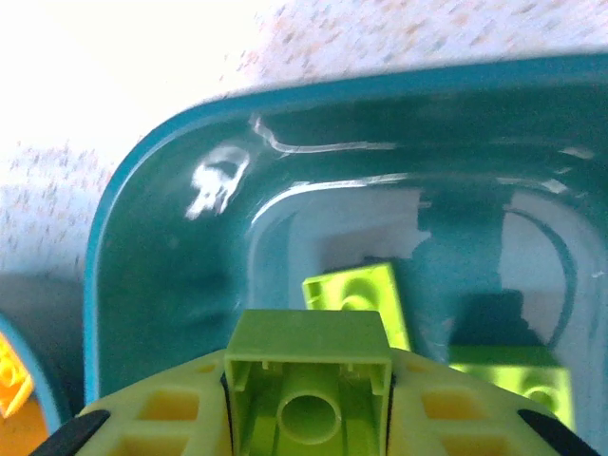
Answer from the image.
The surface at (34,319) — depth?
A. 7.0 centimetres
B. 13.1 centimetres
B

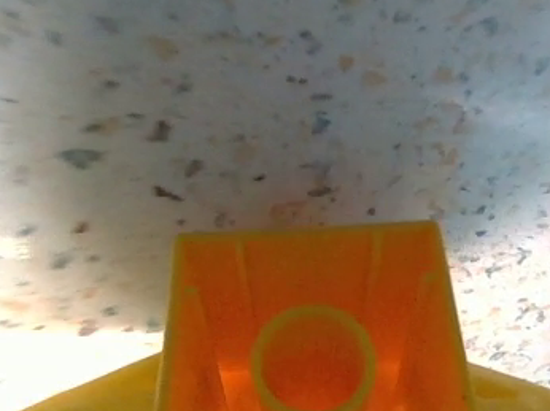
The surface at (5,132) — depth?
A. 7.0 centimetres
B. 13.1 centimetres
A

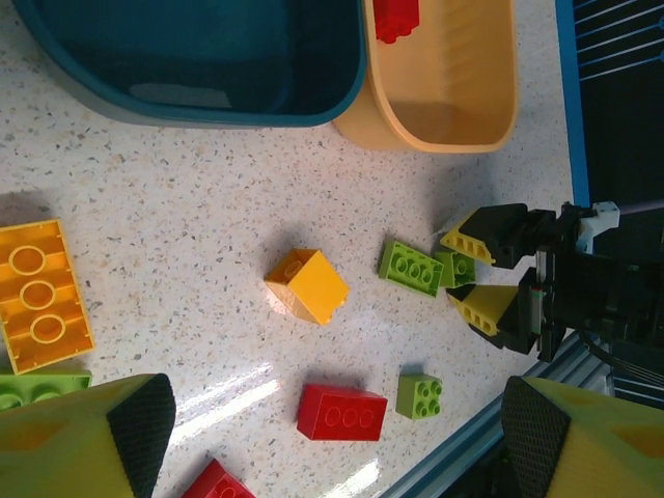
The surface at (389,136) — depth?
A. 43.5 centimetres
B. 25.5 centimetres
B

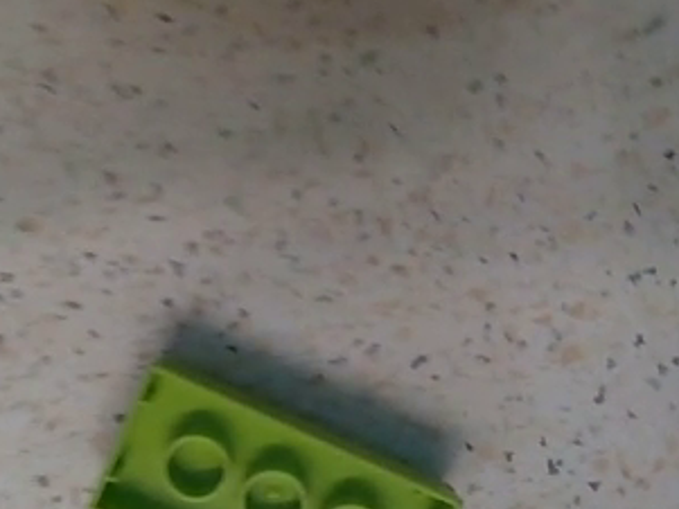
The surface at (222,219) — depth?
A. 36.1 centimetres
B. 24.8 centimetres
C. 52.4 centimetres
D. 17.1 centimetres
D

